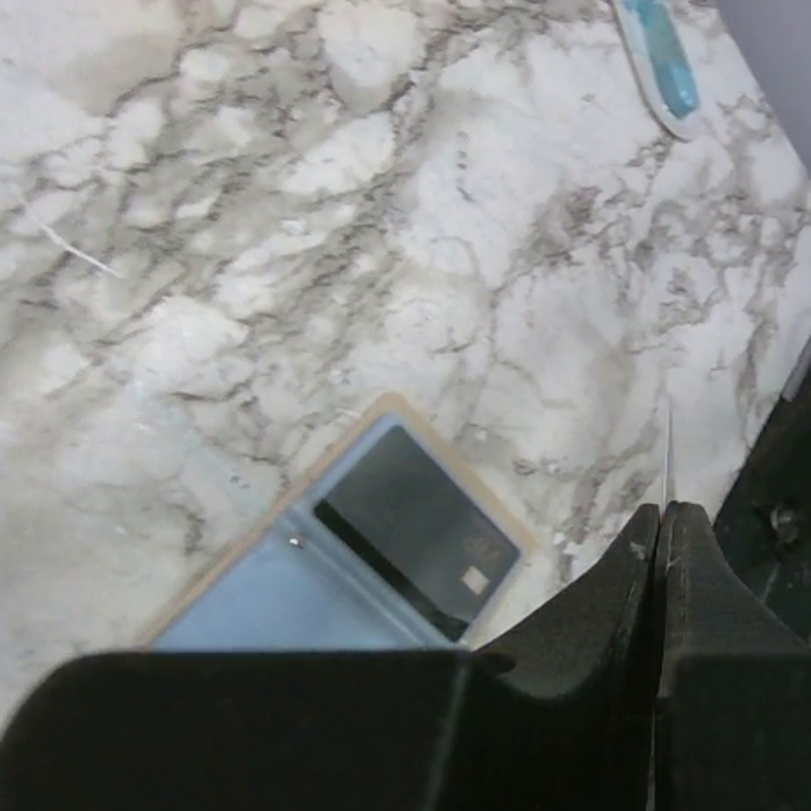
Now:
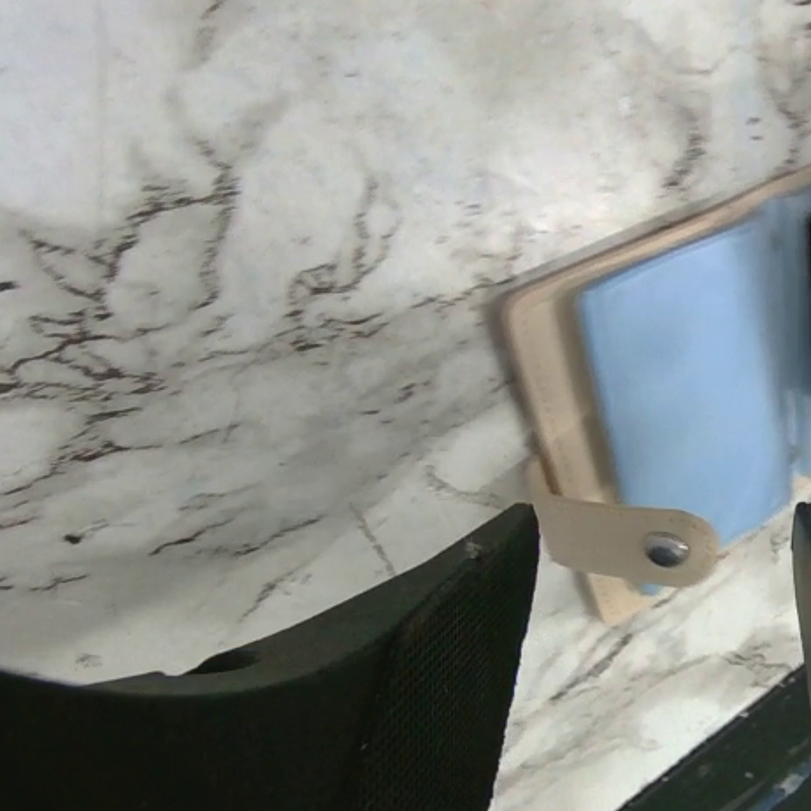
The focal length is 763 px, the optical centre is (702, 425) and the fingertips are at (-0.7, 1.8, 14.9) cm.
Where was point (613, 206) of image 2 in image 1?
[148, 589]
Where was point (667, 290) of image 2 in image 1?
[218, 616]
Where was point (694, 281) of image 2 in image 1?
[239, 598]
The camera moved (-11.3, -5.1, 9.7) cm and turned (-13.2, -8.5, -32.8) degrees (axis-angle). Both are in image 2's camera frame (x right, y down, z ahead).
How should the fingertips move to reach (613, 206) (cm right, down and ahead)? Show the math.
Same point in image 1: (148, 589)
Lens distortion: small
Without the rotation = (148, 589) rotated by (13.2, 8.5, 32.8) degrees = (338, 141)
Parallax in x = 338 - 613 = -275 px
Pixels from centre = 338 - 702 = -364 px
Depth = (focal length * move right - pixels from centre * move ahead) / parallax = (763 * (-11.3) - (-364) * 9.7) / (-275) = (-8621.9 - (-3530.8)) / (-275) = -5091.1 / (-275) = 18.5 cm
Right of the camera = (x - centre x) * depth / focal length = (613 - 702) * 18.5 / 763 = -2.2 cm
Down from the camera = (y - centre y) * depth / focal length = (206 - 425) * 18.5 / 763 = -5.3 cm
From the fingertips = (right, down, depth) - fingertips = (-2.2, -5.3, 18.5) - (-0.7, 1.8, 14.9) = (-1.5, -7.1, 3.6) cm
Would closing now pinch that exact spot? no
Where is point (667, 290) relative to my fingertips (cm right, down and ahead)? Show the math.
Same point in image 1: (218, 616)
Lens distortion: small
Without the rotation = (218, 616) rotated by (13.2, 8.5, 32.8) degrees = (380, 198)
Parallax in x = 380 - 667 = -287 px
Pixels from centre = 380 - 702 = -322 px
Depth = (focal length * move right - pixels from centre * move ahead) / parallax = (763 * (-11.3) - (-322) * 9.7) / (-287) = (-8621.9 - (-3123.4)) / (-287) = -5498.5 / (-287) = 19.2 cm
Right of the camera = (x - centre x) * depth / focal length = (667 - 702) * 19.2 / 763 = -0.9 cm
Down from the camera = (y - centre y) * depth / focal length = (290 - 425) * 19.2 / 763 = -3.4 cm
From the fingertips = (right, down, depth) - fingertips = (-0.9, -3.4, 19.2) - (-0.7, 1.8, 14.9) = (-0.2, -5.2, 4.3) cm
Would closing now pinch that exact spot? no
